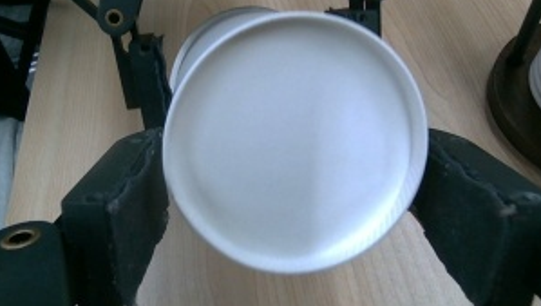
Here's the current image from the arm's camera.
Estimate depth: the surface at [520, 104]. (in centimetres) ~19.9 centimetres
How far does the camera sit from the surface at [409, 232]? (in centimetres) ~18.6 centimetres
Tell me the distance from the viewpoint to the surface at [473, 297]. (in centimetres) ~7.9 centimetres
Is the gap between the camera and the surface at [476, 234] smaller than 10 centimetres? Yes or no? yes
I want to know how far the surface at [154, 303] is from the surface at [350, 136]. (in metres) ~0.145 metres
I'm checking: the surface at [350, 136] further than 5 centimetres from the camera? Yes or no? yes
